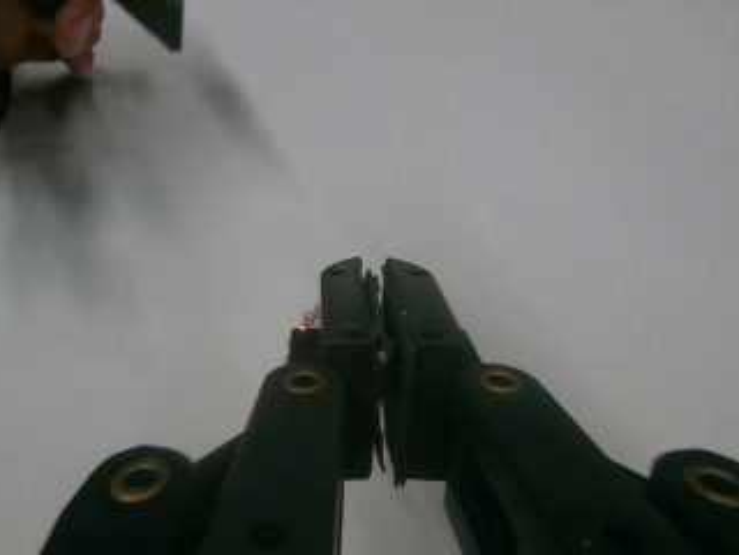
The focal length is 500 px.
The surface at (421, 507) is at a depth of 6 in.
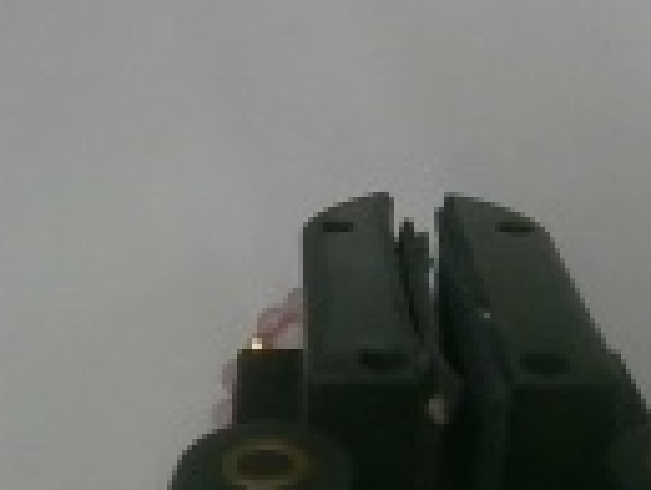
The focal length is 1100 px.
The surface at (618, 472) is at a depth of 3 in.
